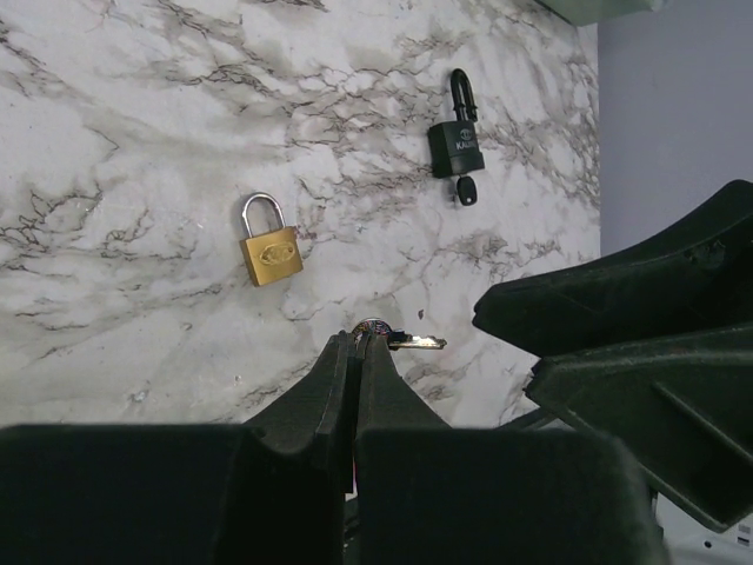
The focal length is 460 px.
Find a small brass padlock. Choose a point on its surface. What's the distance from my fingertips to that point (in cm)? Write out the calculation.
Where the fingertips would meet: at (359, 346), depth ≈ 14.9 cm
Small brass padlock: at (271, 253), depth ≈ 29.8 cm
Forward = object depth - fingertip depth = 29.8 - 14.9 = 14.9 cm
Right of the fingertips ≈ -6.4 cm
Down from the fingertips ≈ -4.1 cm
Total distance = sqrt(forward^2 + right^2 + down^2) = sqrt(14.9^2 + (-6.4)^2 + (-4.1)^2) = 16.7 cm
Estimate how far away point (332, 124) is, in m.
0.348
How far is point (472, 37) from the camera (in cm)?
47.9
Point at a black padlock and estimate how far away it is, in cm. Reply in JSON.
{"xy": [453, 144], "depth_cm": 41.7}
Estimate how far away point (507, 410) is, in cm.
53.5
